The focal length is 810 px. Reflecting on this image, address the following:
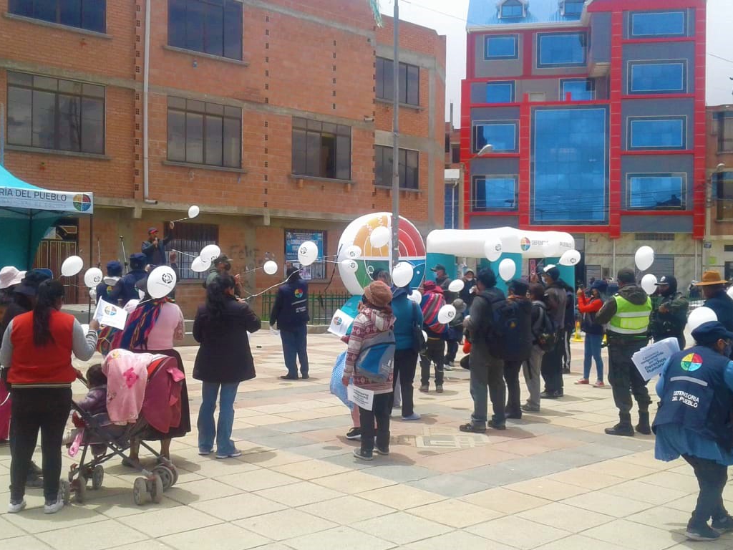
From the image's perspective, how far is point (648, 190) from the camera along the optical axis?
45.5 metres

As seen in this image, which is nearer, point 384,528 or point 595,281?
point 384,528

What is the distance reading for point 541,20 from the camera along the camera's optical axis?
5124 cm

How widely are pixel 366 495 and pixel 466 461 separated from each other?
59.7 inches

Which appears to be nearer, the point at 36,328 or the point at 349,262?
the point at 36,328

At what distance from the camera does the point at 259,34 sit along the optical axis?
1016 inches

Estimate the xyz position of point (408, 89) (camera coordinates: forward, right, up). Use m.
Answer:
(30.37, 1.58, 6.97)

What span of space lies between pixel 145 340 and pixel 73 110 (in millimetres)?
16710

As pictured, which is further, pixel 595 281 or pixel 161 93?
pixel 161 93

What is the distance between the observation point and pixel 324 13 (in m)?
27.4

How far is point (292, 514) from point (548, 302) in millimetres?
6247

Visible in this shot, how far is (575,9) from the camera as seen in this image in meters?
50.7

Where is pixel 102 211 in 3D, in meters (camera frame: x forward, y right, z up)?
(22.89, -7.39, 1.78)

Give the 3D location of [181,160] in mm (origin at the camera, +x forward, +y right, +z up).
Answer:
(24153, -5486, 3389)

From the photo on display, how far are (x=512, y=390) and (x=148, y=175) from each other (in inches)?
639

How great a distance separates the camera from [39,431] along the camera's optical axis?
632 centimetres

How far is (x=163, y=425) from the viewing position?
6.56m

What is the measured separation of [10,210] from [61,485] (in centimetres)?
1303

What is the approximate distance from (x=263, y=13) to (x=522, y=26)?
95.4ft

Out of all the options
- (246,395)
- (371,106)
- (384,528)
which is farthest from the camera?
(371,106)

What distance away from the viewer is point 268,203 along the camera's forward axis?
85.8ft

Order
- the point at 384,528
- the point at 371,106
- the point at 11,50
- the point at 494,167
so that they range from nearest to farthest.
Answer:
the point at 384,528, the point at 11,50, the point at 371,106, the point at 494,167

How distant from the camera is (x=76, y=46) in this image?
22.0m
